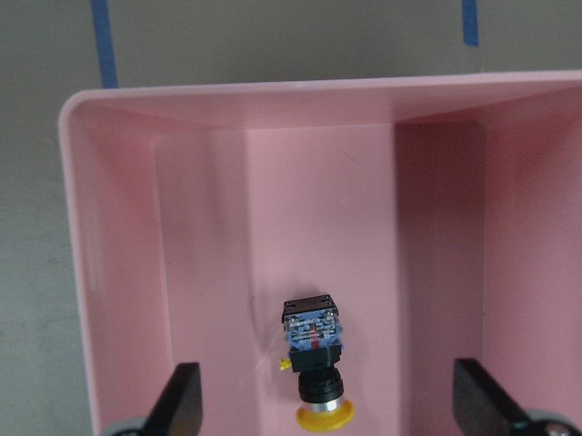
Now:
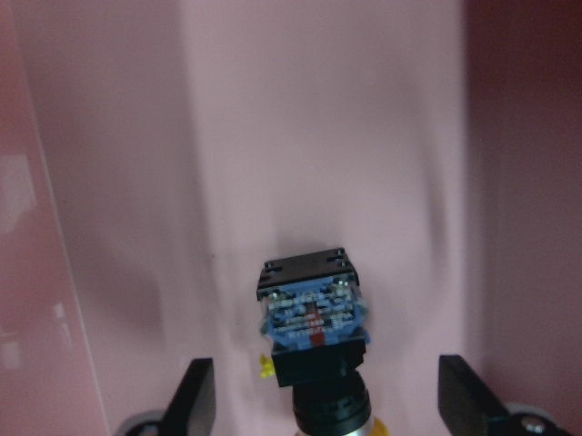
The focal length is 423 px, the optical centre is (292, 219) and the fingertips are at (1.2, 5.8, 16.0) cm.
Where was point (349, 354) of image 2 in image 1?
[332, 354]
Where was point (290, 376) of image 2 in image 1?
[300, 365]
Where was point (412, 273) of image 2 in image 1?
[368, 310]
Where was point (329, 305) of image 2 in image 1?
[322, 325]
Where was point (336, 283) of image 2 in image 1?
[326, 313]
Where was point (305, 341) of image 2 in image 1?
[308, 345]
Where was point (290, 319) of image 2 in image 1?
[301, 332]
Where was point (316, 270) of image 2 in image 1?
[315, 306]
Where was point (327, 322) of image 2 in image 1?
[321, 335]
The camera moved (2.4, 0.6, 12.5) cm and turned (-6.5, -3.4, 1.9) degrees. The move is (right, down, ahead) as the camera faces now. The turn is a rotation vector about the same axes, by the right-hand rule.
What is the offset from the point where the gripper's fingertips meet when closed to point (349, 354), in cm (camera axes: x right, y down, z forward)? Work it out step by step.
Same point in image 1: (332, 354)
Lens distortion: small
Without the rotation = (332, 354) rotated by (6.5, 3.4, -1.9) degrees = (360, 302)
Shift in y = 302 - 354 = -52 px
Pixels from centre = 302 - 219 = 83 px
Depth = (focal length * move down - pixels from centre * move ahead) / shift = (423 * 0.6 - 83 * 12.5) / (-52) = (253.8 - 1037.5) / (-52) = -783.7 / (-52) = 15.1 cm
Right of the camera = (x - centre x) * depth / focal length = (349 - 292) * 15.1 / 423 = 2.0 cm
Down from the camera = (y - centre y) * depth / focal length = (354 - 219) * 15.1 / 423 = 4.8 cm
From the fingertips = (right, down, depth) - fingertips = (2.0, 4.8, 15.1) - (1.2, 5.8, 16.0) = (0.8, -1.0, -0.9) cm
Would closing now pinch that exact spot? maybe
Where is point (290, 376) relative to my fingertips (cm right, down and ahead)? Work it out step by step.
Same point in image 1: (300, 365)
Lens distortion: small
Without the rotation = (300, 365) rotated by (6.5, 3.4, -1.9) degrees = (328, 313)
Shift in y = 313 - 376 = -63 px
Pixels from centre = 313 - 219 = 94 px
Depth = (focal length * move down - pixels from centre * move ahead) / shift = (423 * 0.6 - 94 * 12.5) / (-63) = (253.8 - 1175) / (-63) = -921.2 / (-63) = 14.6 cm
Right of the camera = (x - centre x) * depth / focal length = (290 - 292) * 14.6 / 423 = -0.1 cm
Down from the camera = (y - centre y) * depth / focal length = (376 - 219) * 14.6 / 423 = 5.4 cm
From the fingertips = (right, down, depth) - fingertips = (-0.1, 5.4, 14.6) - (1.2, 5.8, 16.0) = (-1.3, -0.4, -1.4) cm
Would closing now pinch that exact spot? yes
